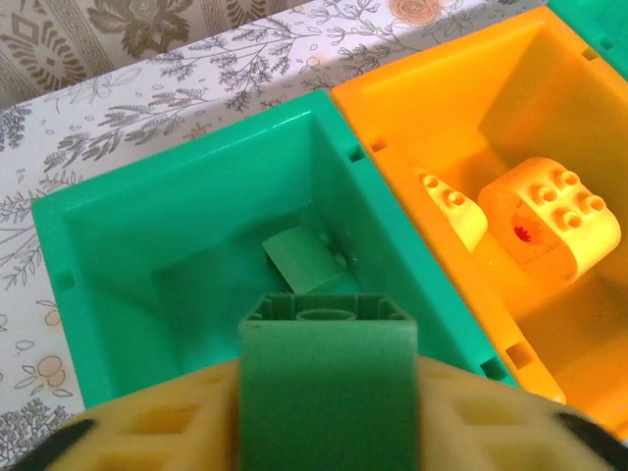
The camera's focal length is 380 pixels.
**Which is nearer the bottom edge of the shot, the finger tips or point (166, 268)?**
The finger tips.

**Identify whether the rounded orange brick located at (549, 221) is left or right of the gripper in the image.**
Right.

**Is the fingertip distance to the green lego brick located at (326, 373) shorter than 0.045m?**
Yes.

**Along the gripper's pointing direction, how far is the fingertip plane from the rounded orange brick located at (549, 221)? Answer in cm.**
~9.5cm.

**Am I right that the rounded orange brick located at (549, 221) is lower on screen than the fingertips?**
No.

